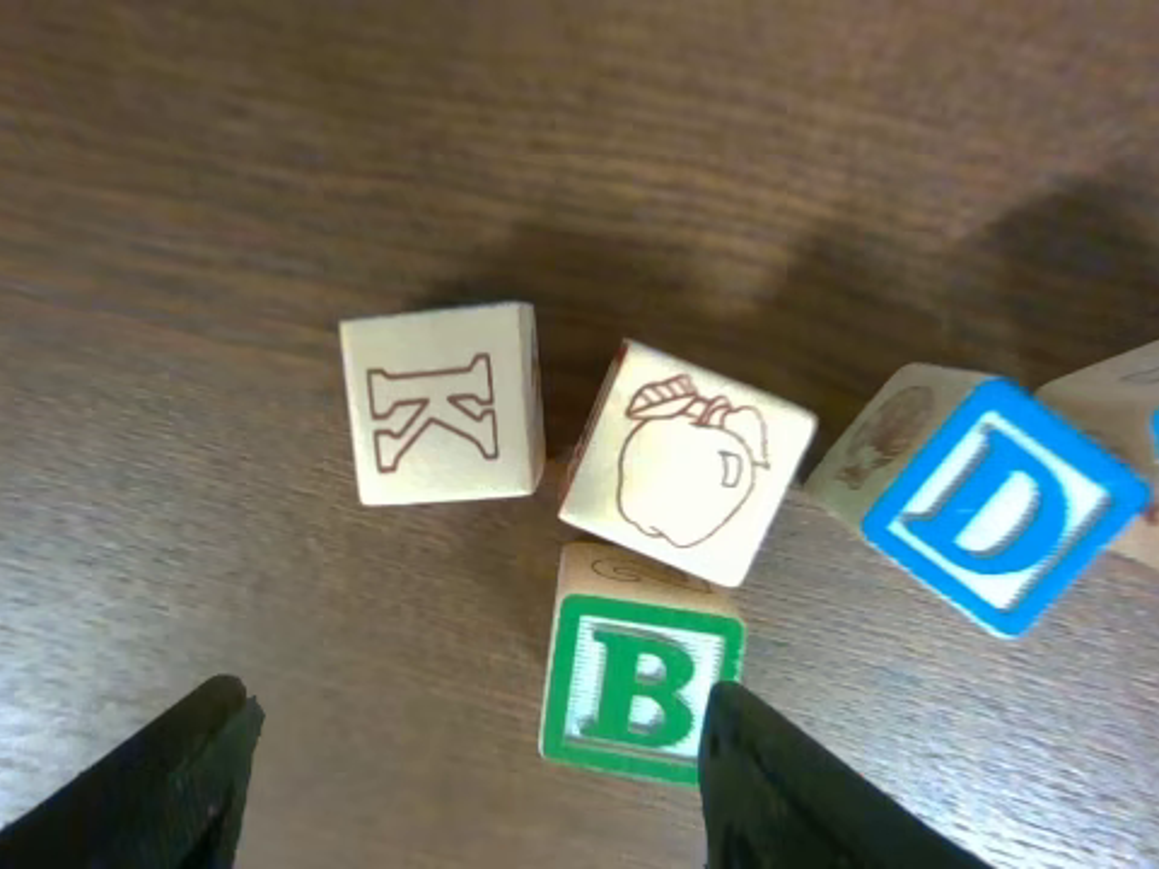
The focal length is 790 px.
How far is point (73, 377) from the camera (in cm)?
16.6
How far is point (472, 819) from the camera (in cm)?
16.7
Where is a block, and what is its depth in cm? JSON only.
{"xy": [443, 385], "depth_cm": 12.5}
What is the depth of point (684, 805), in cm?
16.0
